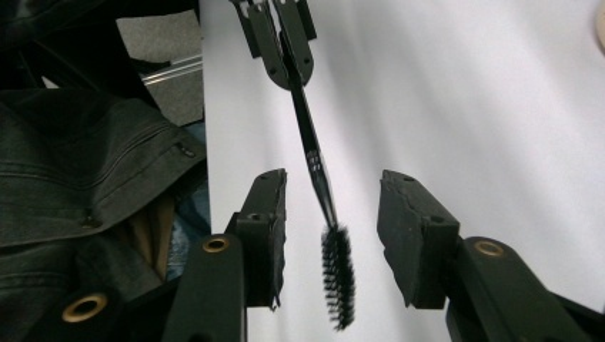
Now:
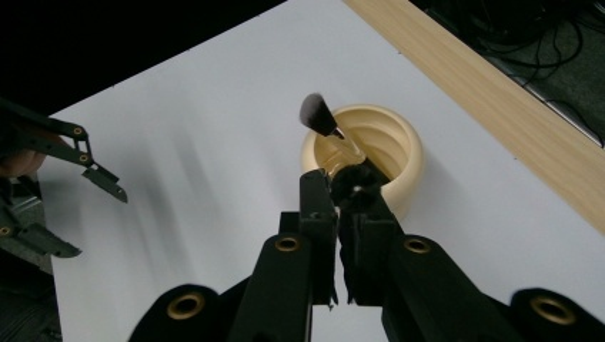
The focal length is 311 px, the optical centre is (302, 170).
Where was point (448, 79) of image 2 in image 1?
out of view
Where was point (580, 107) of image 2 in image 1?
out of view
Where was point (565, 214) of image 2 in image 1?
out of view
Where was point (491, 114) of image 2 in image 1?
out of view
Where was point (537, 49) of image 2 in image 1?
out of view
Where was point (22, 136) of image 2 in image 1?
out of view
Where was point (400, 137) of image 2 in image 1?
out of view
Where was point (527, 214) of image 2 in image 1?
out of view
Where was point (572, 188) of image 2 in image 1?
out of view
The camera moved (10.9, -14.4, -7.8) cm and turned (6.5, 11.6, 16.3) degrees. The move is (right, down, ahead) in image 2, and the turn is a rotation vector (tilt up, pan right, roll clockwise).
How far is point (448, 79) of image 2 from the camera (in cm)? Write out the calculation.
In image 1: out of view, so can't triangulate
Depth ≈ 42.3 cm
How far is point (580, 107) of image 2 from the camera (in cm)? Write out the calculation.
In image 1: out of view, so can't triangulate
Depth ≈ 113.1 cm
